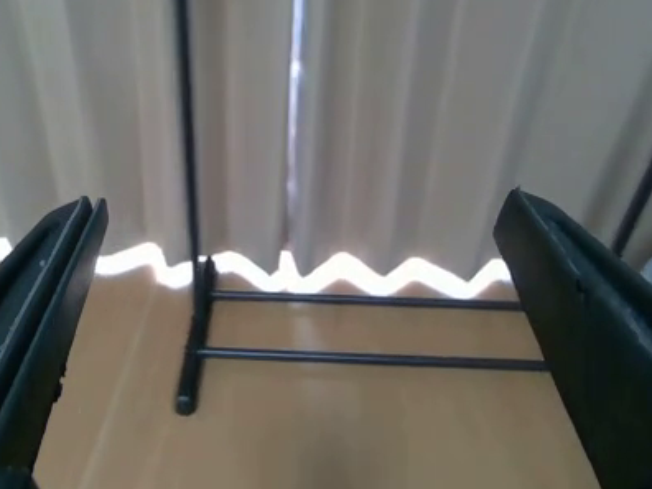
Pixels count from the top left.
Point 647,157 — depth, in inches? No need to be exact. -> 43 in.
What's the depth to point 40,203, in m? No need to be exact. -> 1.15 m.
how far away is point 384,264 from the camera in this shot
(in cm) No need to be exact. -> 123 cm.
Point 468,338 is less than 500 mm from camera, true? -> No.
